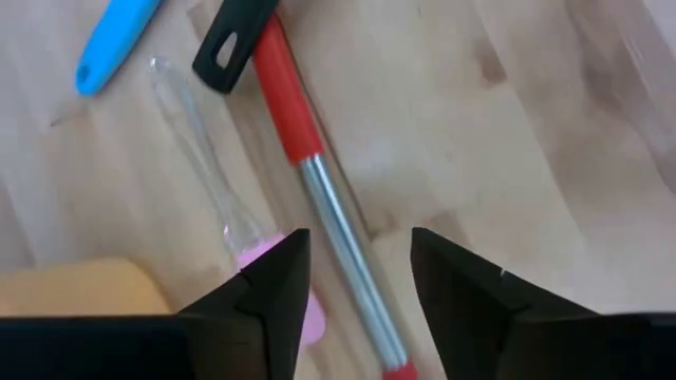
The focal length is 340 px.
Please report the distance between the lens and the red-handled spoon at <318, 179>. 17.0 centimetres
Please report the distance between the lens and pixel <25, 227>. 23.3 centimetres
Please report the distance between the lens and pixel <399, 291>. 17.2 centimetres
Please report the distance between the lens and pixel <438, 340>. 8.6 centimetres
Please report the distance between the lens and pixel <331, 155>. 17.5 centimetres
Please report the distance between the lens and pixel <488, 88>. 15.4 centimetres
